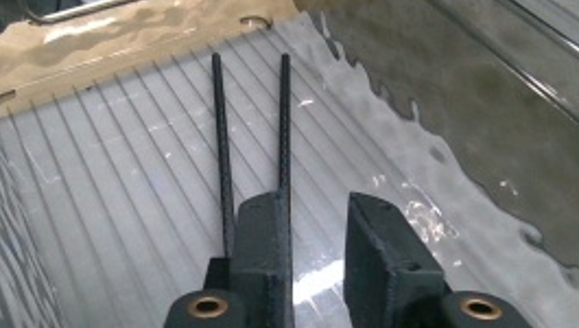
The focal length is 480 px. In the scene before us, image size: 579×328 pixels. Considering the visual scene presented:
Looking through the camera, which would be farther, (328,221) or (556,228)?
(328,221)

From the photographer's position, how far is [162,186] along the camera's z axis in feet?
0.648

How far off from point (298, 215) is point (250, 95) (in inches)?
2.79

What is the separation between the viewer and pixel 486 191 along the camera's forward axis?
173 millimetres

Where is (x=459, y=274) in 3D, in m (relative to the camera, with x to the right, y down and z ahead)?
(0.066, 0.043, 0.184)

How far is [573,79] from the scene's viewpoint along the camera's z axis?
15.8 centimetres

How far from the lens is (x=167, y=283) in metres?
0.172

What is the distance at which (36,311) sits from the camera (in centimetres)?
12.4

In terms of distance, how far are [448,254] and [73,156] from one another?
16.3 centimetres

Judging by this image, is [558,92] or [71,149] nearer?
[558,92]

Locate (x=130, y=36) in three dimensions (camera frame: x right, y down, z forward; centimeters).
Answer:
(-7.7, -6.1, 23.2)

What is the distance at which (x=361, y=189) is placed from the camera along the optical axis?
206 millimetres

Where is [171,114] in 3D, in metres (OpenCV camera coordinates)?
(-0.055, -0.023, 0.223)

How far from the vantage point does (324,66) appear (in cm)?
23.9

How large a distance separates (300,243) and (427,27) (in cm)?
9.2

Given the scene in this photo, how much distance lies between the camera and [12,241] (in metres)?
0.138

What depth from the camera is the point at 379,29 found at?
195mm

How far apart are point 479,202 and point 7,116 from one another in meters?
0.206

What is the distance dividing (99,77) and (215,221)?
0.099 metres

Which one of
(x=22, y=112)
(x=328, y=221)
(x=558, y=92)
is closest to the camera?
(x=558, y=92)

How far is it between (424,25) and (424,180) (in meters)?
0.063

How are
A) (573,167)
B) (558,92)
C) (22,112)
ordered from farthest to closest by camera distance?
(22,112)
(558,92)
(573,167)
